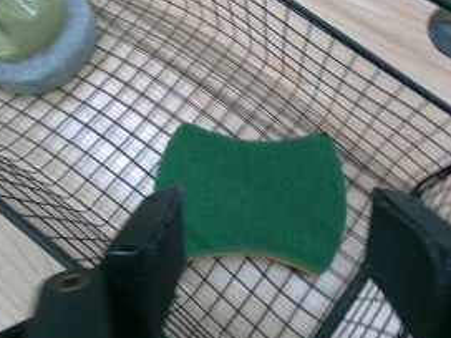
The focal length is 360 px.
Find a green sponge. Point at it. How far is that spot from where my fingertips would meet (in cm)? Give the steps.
Where the fingertips would meet: pixel (274, 211), depth: about 11.2 cm
Green sponge: pixel (266, 206), depth: about 18.6 cm
Ahead = object depth - fingertip depth = 18.6 - 11.2 = 7.4 cm
Right of the fingertips: about 0.1 cm
Down from the fingertips: about 0.2 cm
Distance = sqrt(ahead^2 + right^2 + down^2) = sqrt(7.4^2 + 0.1^2 + 0.2^2) = 7.4 cm
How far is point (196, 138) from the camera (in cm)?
19.4
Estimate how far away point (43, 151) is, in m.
0.219
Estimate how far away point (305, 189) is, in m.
0.188
